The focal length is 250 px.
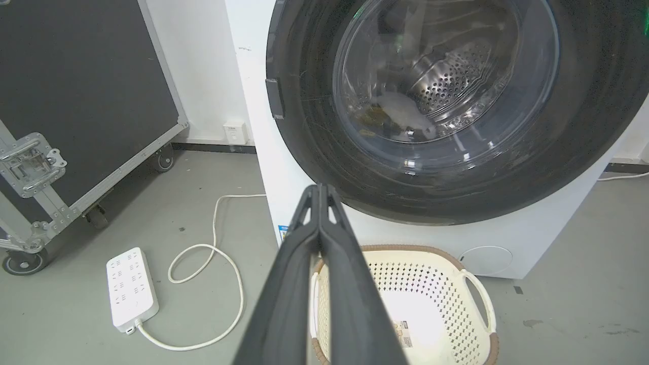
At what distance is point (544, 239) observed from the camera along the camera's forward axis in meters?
0.493

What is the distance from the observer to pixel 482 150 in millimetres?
410

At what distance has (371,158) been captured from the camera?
17.70 inches

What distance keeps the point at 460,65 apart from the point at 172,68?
1.090 metres

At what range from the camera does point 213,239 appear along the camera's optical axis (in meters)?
0.785

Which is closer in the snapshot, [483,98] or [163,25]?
[483,98]

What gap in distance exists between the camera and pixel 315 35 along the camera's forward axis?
0.342 m

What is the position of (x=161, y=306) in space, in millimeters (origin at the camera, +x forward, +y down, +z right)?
(616, 332, -407)

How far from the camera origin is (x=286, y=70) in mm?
367

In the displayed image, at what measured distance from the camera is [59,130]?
2.091ft

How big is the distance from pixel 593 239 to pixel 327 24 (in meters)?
0.946

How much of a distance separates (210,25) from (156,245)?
78.4 centimetres

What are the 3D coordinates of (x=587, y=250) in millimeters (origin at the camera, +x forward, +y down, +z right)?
(657, 211, 745)

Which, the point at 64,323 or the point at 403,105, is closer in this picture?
the point at 403,105

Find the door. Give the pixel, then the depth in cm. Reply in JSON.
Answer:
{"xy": [303, 131], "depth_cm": 42.0}

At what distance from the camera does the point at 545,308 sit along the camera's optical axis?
1.811ft

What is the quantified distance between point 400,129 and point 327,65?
0.172 meters

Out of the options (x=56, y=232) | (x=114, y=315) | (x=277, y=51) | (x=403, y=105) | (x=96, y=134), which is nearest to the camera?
(x=277, y=51)

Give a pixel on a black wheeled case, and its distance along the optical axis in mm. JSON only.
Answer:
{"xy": [75, 91], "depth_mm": 671}
